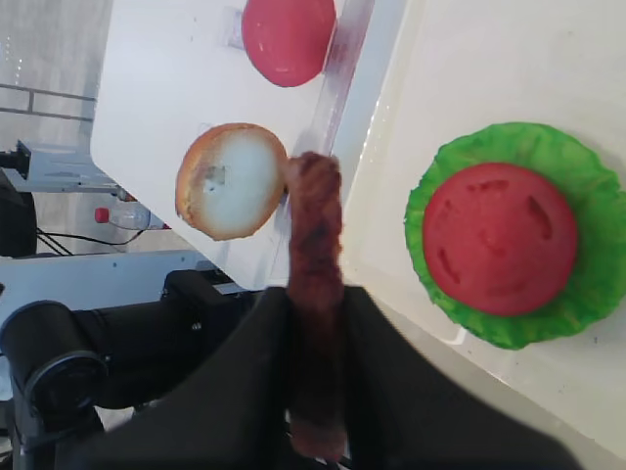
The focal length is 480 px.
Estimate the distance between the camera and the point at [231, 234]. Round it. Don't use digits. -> thirty-eight centimetres
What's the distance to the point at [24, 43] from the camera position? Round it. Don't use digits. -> three hundred eighteen centimetres
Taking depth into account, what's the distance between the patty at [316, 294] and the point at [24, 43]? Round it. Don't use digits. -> three hundred eighty-two centimetres
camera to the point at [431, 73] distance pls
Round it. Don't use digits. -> thirty-two centimetres
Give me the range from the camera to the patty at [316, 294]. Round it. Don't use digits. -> ten centimetres
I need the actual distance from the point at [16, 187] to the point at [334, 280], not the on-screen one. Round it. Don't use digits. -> one hundred twenty-nine centimetres
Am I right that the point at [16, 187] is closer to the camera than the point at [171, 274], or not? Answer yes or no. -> no
